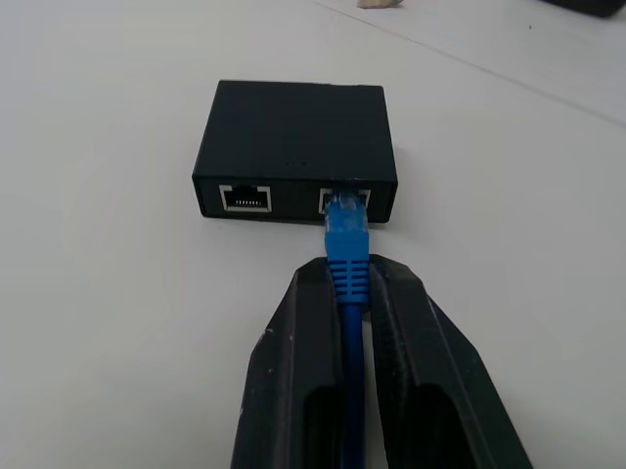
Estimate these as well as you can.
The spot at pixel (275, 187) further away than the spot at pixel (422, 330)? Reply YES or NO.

YES

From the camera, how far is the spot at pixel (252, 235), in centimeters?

11.7 cm

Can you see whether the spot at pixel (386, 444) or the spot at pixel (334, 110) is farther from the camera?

the spot at pixel (334, 110)

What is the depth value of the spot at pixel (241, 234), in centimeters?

11.7 cm

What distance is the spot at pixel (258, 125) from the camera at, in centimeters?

11.4 cm

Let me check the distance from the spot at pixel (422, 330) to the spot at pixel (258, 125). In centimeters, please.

7.7 cm

